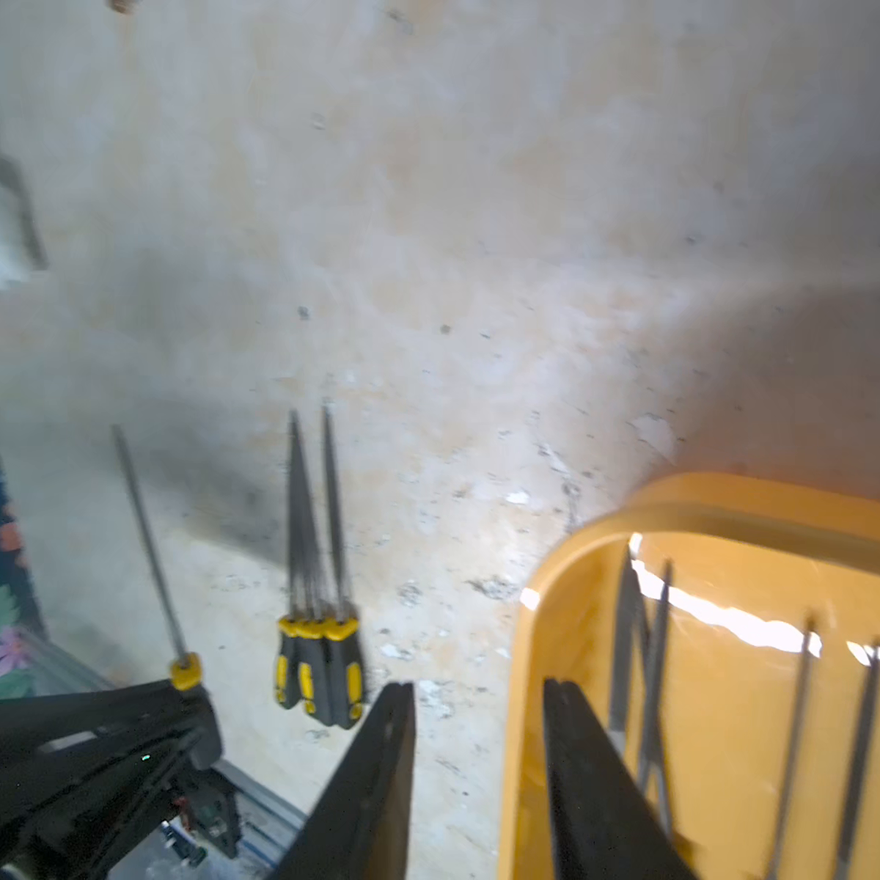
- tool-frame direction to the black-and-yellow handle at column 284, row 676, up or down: down
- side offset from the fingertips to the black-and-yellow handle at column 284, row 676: 114 mm left
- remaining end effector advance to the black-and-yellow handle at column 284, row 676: 146 mm
